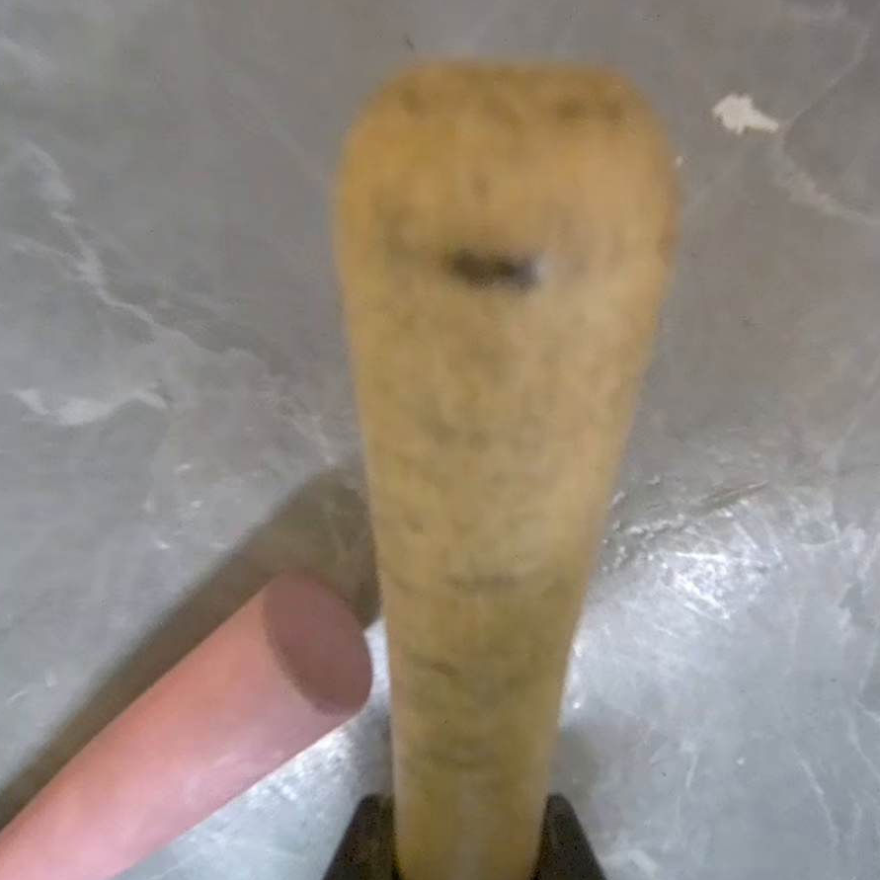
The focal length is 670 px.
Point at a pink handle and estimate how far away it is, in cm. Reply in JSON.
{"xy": [269, 684], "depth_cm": 10.6}
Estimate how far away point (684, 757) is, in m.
0.135
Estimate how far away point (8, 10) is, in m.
0.106
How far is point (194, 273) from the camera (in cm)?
11.5
